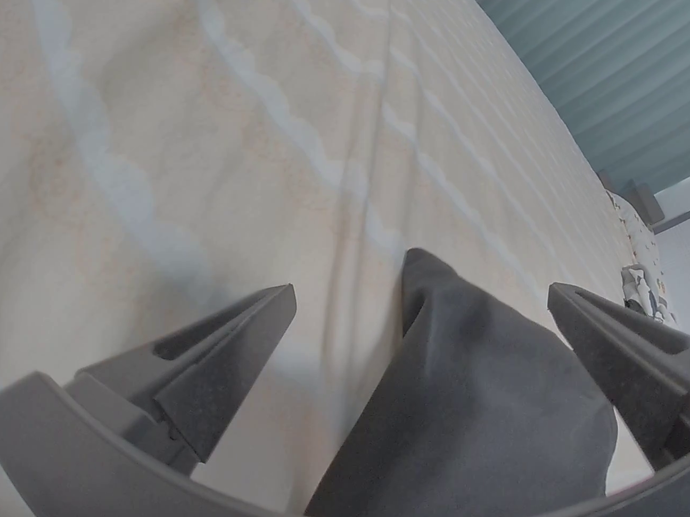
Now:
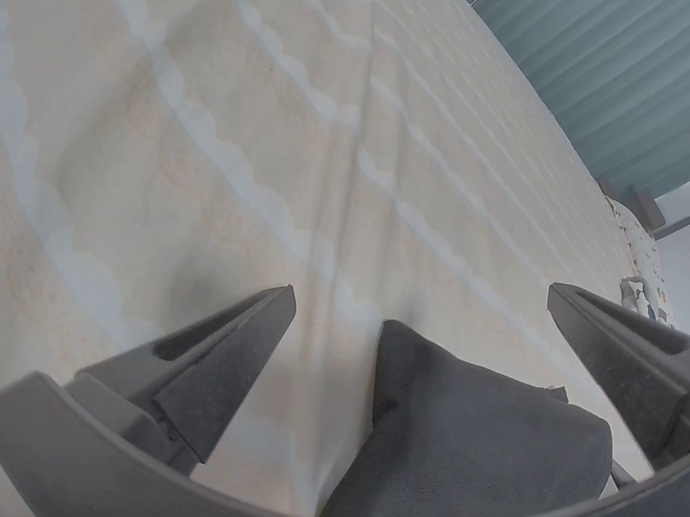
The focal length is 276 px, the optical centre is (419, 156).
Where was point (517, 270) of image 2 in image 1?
[527, 235]
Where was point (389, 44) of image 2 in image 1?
[403, 20]
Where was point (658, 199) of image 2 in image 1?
[657, 195]
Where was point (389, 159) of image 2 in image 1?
[409, 114]
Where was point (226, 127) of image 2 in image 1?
[264, 64]
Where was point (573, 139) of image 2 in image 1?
[573, 134]
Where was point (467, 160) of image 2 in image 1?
[477, 129]
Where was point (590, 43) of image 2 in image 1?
[590, 39]
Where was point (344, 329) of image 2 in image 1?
[374, 255]
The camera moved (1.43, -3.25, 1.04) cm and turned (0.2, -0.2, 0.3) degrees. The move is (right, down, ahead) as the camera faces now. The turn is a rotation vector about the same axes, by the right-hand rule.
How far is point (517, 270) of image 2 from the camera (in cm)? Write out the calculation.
In image 1: (527, 235)
Lens distortion: too large to triangulate
Depth ≈ 25.4 cm
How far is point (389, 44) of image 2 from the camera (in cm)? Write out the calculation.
In image 1: (403, 20)
Lens distortion: too large to triangulate
Depth ≈ 28.2 cm
